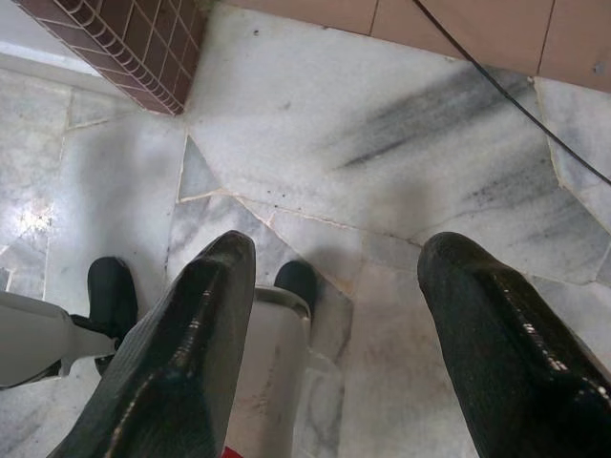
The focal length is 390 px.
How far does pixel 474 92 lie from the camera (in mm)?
657

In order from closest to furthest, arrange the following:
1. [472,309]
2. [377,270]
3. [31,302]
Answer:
[472,309] → [31,302] → [377,270]

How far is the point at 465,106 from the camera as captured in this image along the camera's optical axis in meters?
0.656

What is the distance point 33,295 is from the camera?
658 mm

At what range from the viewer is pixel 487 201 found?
65.0 cm

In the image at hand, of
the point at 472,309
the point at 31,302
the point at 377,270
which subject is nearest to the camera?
the point at 472,309

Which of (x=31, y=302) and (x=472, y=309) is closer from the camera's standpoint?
(x=472, y=309)

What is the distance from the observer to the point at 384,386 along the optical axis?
2.075ft

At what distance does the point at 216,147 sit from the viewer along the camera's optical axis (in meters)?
0.661

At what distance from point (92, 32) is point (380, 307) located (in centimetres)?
53.7

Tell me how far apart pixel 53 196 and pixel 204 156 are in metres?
0.268

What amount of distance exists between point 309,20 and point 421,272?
0.677 metres

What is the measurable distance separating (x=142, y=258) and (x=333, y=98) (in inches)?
16.59

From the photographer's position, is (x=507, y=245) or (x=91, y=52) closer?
(x=91, y=52)

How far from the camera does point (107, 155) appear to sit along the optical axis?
2.182 ft

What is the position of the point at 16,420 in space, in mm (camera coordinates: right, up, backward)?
(-470, -320, -644)

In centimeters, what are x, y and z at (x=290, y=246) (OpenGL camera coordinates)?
(-2.1, -3.5, -65.1)

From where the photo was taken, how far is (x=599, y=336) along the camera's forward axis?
2.090 ft

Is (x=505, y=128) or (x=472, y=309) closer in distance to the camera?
(x=472, y=309)

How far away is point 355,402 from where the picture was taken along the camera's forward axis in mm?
632

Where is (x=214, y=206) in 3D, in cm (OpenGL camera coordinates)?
(-15.0, 3.3, -65.7)

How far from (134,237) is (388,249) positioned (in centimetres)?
42.8

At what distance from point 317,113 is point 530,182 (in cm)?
37.9
